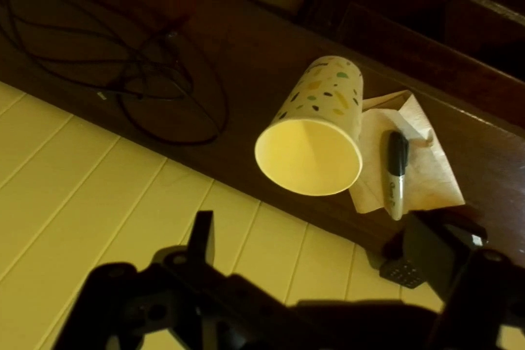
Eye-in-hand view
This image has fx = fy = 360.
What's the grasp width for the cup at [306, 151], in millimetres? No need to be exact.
About 76 millimeters, judging by the image.
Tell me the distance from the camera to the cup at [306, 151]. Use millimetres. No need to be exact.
Close to 323 millimeters.
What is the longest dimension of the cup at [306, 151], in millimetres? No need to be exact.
I'd guess 121 millimeters.
